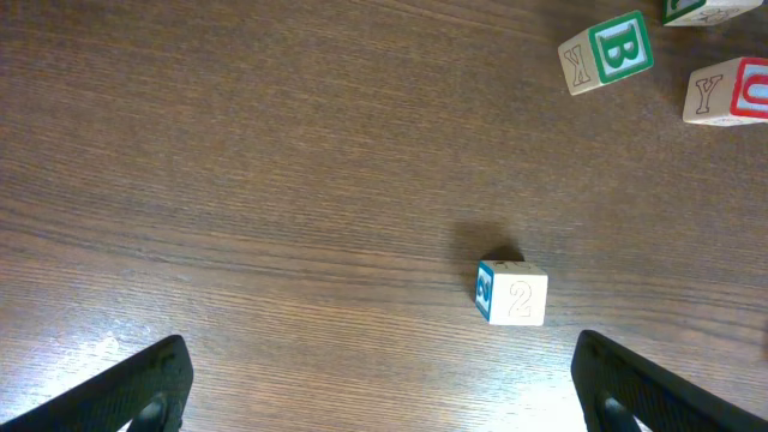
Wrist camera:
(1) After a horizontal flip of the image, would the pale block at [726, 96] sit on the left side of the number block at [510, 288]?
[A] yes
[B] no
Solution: A
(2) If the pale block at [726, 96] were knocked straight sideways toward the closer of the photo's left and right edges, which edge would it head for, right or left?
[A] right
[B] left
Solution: A
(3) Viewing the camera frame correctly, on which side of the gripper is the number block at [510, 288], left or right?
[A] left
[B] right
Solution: B
